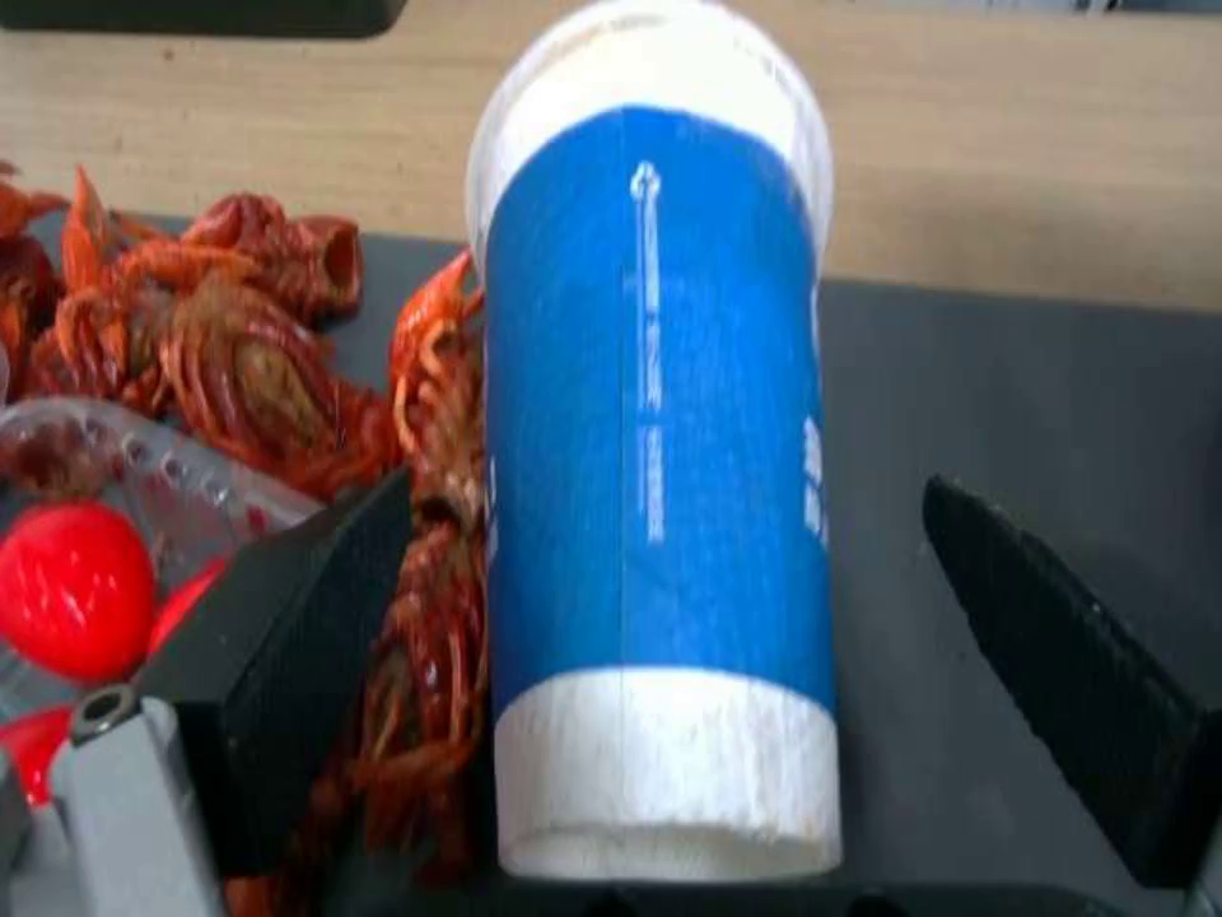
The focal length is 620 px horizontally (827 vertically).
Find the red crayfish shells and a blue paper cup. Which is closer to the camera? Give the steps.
Red crayfish shells: at (228, 345), depth ≈ 16.4 cm
Blue paper cup: at (654, 419), depth ≈ 9.9 cm
Compare the depths: 9.9 < 16.4
Closer to the camera: blue paper cup
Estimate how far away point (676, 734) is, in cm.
8.3
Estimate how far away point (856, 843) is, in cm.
12.7
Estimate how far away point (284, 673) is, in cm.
7.7
